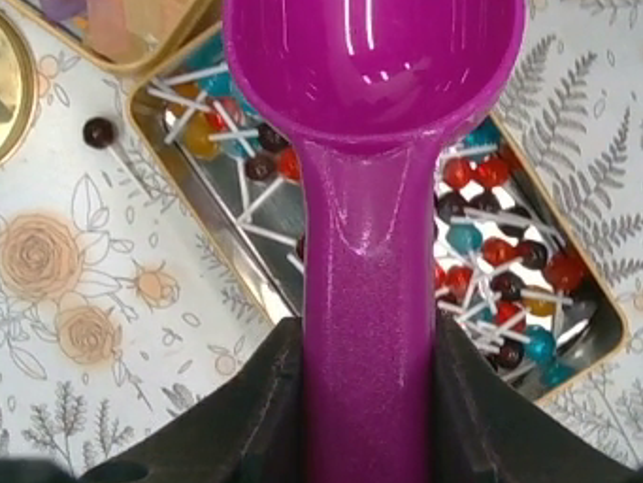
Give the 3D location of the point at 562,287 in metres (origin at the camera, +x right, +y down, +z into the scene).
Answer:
(0.104, 0.020, 0.311)

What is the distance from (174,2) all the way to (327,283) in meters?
0.23

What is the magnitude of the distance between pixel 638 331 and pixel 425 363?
24.3cm

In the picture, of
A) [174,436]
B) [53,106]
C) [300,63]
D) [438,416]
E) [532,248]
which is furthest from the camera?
[53,106]

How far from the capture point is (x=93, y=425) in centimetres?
35.0

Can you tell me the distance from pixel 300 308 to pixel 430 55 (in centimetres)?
18.9

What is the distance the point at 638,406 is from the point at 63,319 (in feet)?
0.87

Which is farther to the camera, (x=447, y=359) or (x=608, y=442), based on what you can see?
(x=608, y=442)

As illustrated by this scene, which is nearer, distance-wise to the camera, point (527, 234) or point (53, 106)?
point (527, 234)

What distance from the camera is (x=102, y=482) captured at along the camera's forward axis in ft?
0.23

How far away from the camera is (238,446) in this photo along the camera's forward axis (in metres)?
0.08

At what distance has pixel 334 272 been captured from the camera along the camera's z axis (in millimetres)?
120

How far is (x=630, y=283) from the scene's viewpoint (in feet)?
1.06

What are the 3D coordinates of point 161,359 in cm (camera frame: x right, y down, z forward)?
(-7.2, 5.4, 34.5)

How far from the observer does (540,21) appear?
1.043 feet

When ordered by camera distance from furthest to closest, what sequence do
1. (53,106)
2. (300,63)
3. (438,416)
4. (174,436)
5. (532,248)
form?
(53,106), (532,248), (300,63), (438,416), (174,436)

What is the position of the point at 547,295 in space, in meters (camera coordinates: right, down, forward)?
(0.097, 0.023, 0.310)

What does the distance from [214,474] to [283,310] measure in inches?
10.30

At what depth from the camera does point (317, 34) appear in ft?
0.53

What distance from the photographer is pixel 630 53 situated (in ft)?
1.04

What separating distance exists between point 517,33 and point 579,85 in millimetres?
203

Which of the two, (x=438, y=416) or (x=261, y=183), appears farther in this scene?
(x=261, y=183)

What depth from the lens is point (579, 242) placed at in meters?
0.32
